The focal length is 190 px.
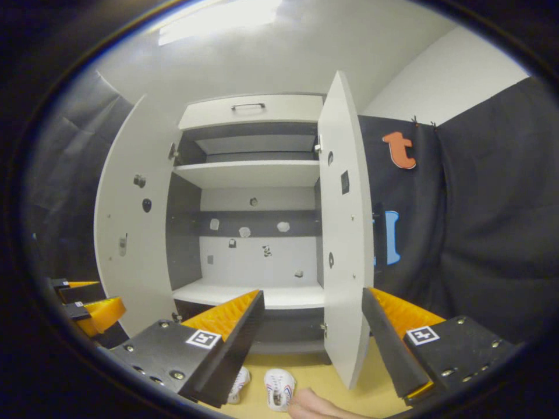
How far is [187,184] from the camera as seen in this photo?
69.0 centimetres

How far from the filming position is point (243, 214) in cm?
81.6

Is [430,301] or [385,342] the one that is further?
[430,301]

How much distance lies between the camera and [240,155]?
0.831m

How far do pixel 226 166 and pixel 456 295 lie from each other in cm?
131.2

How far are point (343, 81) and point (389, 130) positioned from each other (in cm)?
81.1

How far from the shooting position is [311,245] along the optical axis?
797mm

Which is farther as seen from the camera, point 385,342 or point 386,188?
point 386,188

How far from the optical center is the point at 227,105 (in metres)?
0.582

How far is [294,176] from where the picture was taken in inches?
26.86

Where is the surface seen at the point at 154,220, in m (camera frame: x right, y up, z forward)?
(-0.383, -0.035, 0.472)

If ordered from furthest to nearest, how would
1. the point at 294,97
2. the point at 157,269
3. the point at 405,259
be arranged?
the point at 405,259 > the point at 294,97 > the point at 157,269

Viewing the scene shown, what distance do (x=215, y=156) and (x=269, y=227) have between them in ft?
1.498

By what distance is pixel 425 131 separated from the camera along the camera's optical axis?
0.844 metres

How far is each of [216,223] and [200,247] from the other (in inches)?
5.73

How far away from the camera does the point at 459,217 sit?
664 mm

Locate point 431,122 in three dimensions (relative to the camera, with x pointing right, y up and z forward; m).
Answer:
(1.049, 0.744, 0.865)

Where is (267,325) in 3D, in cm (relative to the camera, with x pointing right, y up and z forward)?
(-7.4, -54.7, 64.6)

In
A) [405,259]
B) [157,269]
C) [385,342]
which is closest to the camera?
[385,342]

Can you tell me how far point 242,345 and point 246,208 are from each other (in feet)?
2.486

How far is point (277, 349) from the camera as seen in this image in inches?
18.04

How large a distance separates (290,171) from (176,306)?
68.3cm
